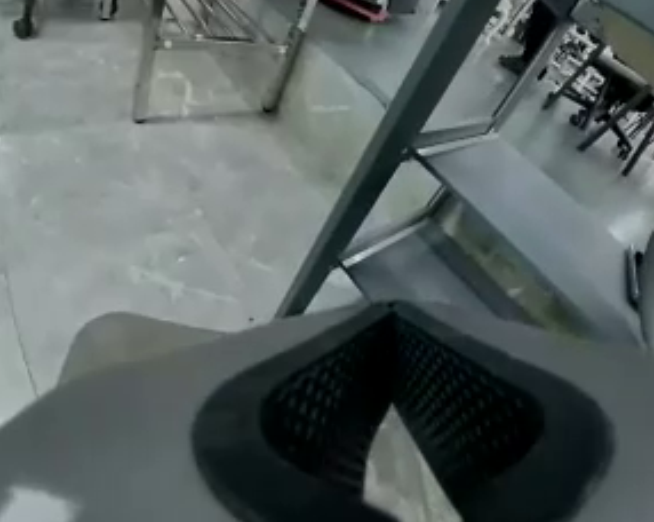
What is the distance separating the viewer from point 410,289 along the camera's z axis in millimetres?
610

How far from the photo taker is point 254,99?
1.050 metres

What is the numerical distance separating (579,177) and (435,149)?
0.969 m

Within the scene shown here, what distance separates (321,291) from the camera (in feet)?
2.475

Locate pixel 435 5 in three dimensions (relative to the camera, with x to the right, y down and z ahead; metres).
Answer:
(0.970, -2.293, 2.436)

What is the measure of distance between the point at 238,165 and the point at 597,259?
80.7cm

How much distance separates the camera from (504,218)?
0.384 meters

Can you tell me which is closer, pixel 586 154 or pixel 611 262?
pixel 611 262

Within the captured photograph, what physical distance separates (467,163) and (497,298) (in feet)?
1.122

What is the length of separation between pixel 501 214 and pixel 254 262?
0.510 m

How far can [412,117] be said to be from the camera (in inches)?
12.93

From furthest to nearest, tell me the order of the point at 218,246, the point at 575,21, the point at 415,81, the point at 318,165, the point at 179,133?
the point at 318,165 → the point at 179,133 → the point at 218,246 → the point at 575,21 → the point at 415,81

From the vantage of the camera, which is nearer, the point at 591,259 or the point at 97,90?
the point at 591,259

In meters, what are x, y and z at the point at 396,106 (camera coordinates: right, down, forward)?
(0.068, -0.150, 0.311)

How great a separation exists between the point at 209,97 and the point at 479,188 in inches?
35.80

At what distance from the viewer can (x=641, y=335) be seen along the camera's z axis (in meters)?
0.343

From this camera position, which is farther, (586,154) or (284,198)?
(586,154)

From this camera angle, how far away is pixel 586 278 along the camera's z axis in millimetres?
370

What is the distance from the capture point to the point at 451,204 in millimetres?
721

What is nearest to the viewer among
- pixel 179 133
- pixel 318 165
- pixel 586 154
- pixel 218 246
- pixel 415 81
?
pixel 415 81

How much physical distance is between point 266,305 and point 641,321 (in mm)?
603

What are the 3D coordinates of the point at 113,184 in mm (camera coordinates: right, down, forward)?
(-470, -136, 704)

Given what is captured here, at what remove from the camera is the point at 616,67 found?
107.2 centimetres
